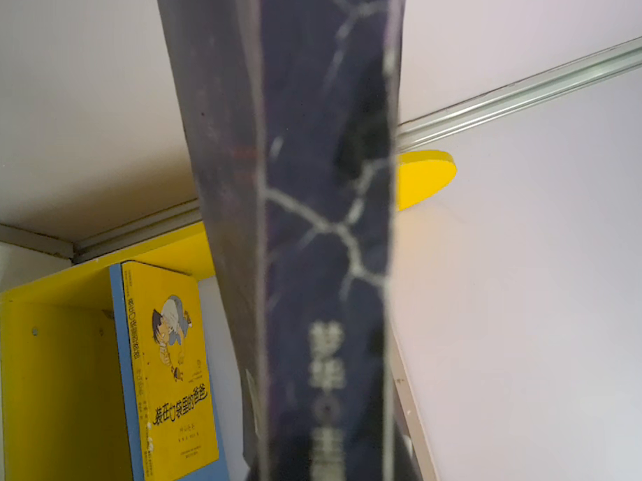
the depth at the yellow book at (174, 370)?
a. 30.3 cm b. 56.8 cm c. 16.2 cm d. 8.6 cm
b
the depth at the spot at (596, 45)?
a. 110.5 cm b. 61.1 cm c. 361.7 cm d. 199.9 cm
b
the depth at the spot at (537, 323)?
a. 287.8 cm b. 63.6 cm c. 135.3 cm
b
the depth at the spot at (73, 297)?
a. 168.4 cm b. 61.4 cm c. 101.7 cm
b
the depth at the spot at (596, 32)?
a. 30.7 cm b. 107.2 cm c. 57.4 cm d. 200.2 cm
c
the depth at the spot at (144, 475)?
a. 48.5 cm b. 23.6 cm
a
